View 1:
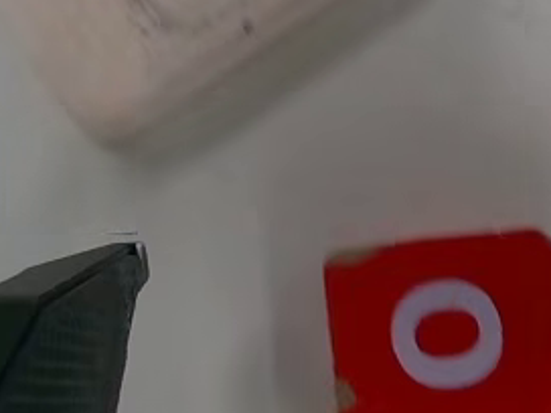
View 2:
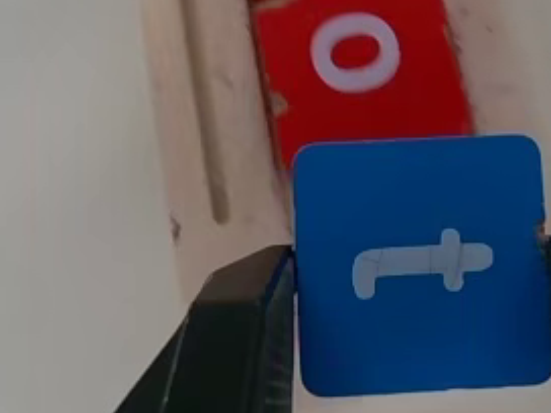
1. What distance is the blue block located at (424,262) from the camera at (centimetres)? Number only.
9.6
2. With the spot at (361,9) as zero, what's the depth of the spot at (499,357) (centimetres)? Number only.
-3.6
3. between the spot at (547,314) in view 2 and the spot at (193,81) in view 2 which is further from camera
spot at (193,81) in view 2
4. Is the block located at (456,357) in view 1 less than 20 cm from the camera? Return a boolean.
True
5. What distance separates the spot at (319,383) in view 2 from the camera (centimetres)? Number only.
9.6
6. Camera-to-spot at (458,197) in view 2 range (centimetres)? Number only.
9.7
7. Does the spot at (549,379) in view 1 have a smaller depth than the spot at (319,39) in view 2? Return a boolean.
True
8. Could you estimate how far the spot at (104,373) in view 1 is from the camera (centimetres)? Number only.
9.3
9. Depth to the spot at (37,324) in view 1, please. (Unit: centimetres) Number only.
7.6
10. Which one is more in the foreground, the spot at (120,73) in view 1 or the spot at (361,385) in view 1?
spot at (361,385) in view 1
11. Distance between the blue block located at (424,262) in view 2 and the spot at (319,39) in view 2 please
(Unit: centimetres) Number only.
4.9
